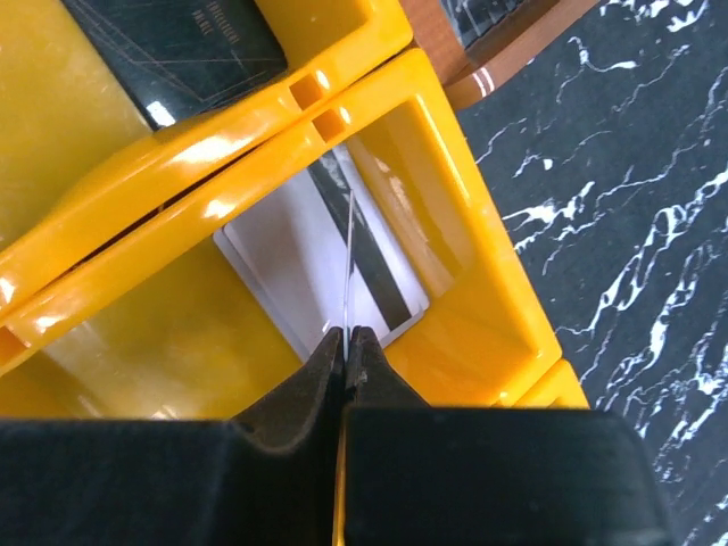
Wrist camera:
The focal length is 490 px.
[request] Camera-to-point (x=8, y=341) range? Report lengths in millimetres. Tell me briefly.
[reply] Measured from the camera, point (x=8, y=341) is 104 mm away.
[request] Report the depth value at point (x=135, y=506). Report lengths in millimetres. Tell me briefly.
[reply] The camera sees point (x=135, y=506) at a depth of 30 mm.
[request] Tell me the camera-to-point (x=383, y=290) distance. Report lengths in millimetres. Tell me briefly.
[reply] From where the picture was taken, point (x=383, y=290) is about 221 mm away.
